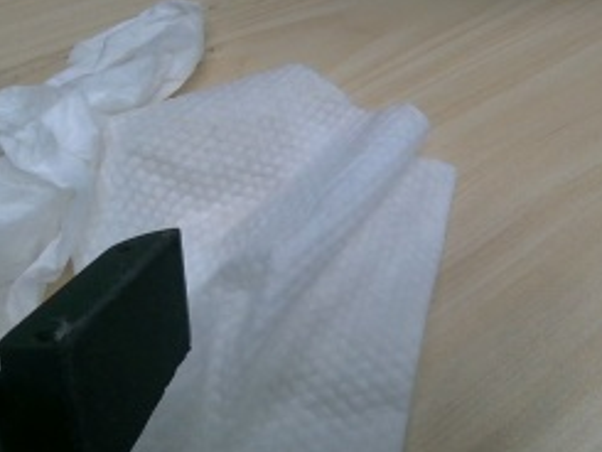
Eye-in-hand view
What is the depth value of the spot at (465, 25)? (in centimeters)
It's roughly 20.7 centimetres from the lens.

Quick one: depth of the spot at (409, 128)? (in centimeters)
Around 15.9 centimetres.

Could you figure out which of the spot at (509, 45) and the spot at (217, 187) is farther away?
It's the spot at (509, 45).

Check: the spot at (586, 219) nearer than 30 centimetres to camera? Answer yes or no.
yes

I need the actual distance from the spot at (401, 259) to the spot at (586, 219), not the on-screen one. (in centimeters)
Around 6.1 centimetres.

Is the spot at (401, 259) nearer than 7 centimetres to the camera or not? Answer yes or no.
no

What's the camera depth reading for the spot at (411, 55)? (in centimeters)
The depth is 19.8 centimetres.

